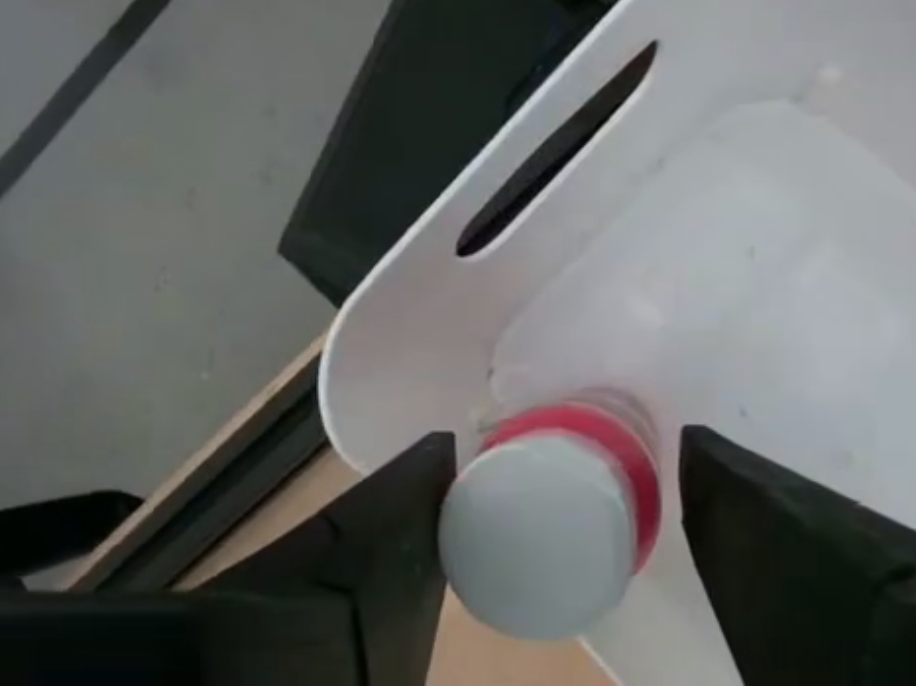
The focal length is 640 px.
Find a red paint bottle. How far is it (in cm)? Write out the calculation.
Location: (563, 508)
Endpoints: (468, 465), (634, 573)
Size in the image = √((634 - 468)² + (573 - 465)²) = 198 px
True size ≈ 2.6 cm
Depth = focal length × true size / size in the image = 640 × 2.6 / 198 = 8.4 cm
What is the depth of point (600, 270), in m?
0.18
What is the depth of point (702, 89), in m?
0.15
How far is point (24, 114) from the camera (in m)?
1.40
